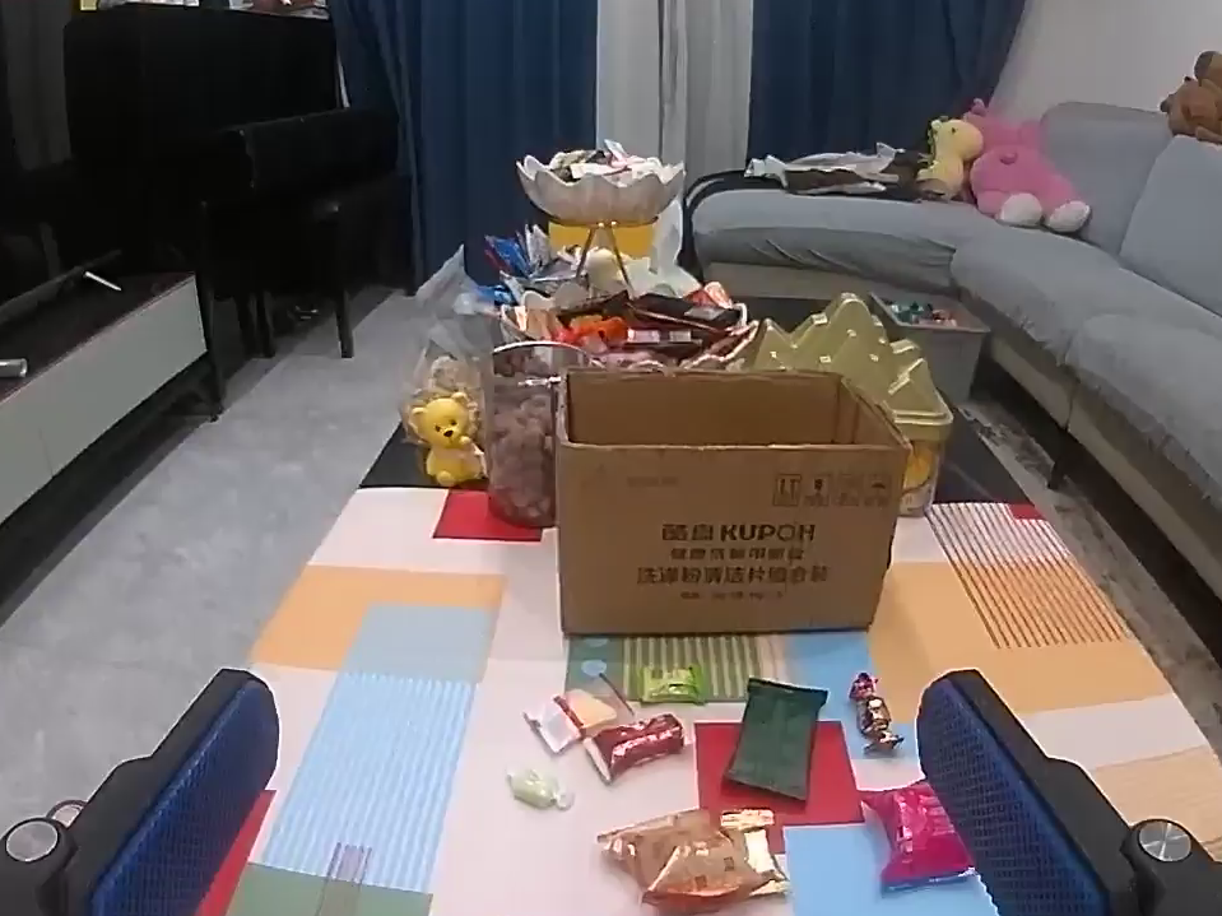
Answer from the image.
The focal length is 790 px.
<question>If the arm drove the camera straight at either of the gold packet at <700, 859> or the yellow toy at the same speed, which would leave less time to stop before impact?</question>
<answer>the gold packet</answer>
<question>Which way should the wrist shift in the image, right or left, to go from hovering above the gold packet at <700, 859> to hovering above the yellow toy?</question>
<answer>left</answer>
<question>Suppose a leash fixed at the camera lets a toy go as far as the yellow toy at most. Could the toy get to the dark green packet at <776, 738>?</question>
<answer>yes</answer>
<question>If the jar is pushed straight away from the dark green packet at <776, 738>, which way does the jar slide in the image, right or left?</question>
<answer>left</answer>
